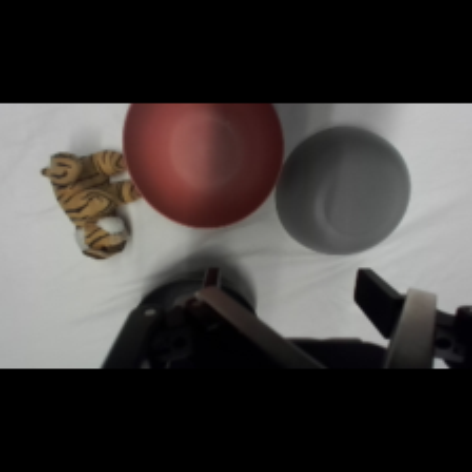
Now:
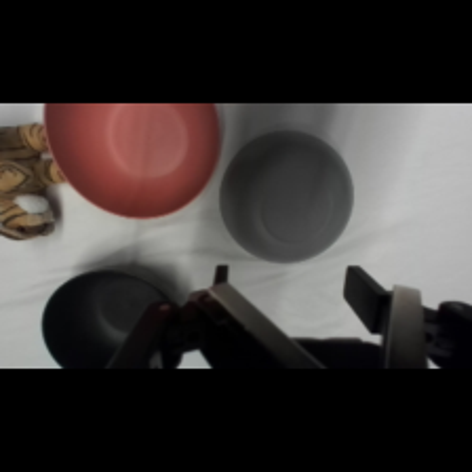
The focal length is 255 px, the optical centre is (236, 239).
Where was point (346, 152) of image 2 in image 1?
[398, 141]
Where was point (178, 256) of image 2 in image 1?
[240, 258]
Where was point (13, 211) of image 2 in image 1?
[98, 234]
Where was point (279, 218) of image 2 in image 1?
[346, 213]
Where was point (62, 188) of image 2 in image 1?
[130, 207]
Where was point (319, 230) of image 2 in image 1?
[385, 221]
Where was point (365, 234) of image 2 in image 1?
[420, 219]
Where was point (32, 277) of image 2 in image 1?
[109, 291]
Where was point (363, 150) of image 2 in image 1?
[415, 137]
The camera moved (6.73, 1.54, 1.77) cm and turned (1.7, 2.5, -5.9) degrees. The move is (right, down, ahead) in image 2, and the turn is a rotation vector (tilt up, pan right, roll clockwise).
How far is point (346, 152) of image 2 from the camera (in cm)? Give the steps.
Same point in image 1: (398, 141)
Lens distortion: small
Corrected for the turn = (398, 141) rotated by (-1.7, -2.5, 5.9) degrees = (390, 168)
Parallax in x = 390 − 346 = 44 px
Pixels from centre = 390 − 236 = 154 px
Depth = (focal length × move right − pixels from centre × move ahead) ÷ parallax = (255 × 6.73 − 154 × 1.77) ÷ 44 = (1716.15 − 272.58) ÷ 44 = 1443.57 ÷ 44 = 32.8 cm
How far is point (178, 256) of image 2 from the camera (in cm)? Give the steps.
Same point in image 1: (240, 258)
Lens distortion: small
Corrected for the turn = (240, 258) rotated by (-1.7, -2.5, 5.9) degrees = (227, 265)
Parallax in x = 227 − 178 = 49 px
Pixels from centre = 227 − 236 = -9 px
Depth = (focal length × move right − pixels from centre × move ahead) ÷ parallax = (255 × 6.73 − (-9) × 1.77) ÷ 49 = (1716.15 − (-15.93)) ÷ 49 = 1732.08 ÷ 49 = 35.3 cm
